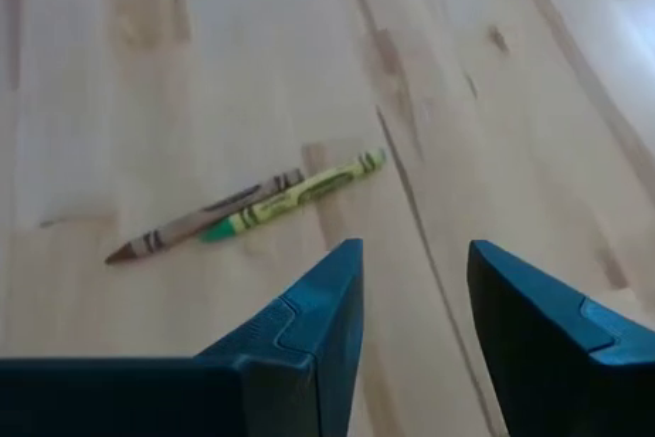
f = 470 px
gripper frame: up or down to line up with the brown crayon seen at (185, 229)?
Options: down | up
down
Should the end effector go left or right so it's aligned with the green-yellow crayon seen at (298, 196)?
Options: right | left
left
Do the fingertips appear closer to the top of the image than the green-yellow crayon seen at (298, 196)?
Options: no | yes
no
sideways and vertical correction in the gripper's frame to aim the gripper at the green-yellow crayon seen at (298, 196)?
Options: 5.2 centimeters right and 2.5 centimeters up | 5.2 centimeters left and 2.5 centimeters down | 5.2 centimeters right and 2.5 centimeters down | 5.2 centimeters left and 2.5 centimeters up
5.2 centimeters left and 2.5 centimeters down
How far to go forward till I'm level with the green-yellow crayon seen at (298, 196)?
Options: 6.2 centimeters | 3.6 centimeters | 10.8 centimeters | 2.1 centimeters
10.8 centimeters
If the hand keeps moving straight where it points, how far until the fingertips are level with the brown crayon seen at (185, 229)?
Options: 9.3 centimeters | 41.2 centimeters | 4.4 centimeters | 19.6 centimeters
9.3 centimeters
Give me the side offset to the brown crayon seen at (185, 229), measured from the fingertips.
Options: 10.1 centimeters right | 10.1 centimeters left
10.1 centimeters left
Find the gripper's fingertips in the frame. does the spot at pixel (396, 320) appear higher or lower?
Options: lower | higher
lower
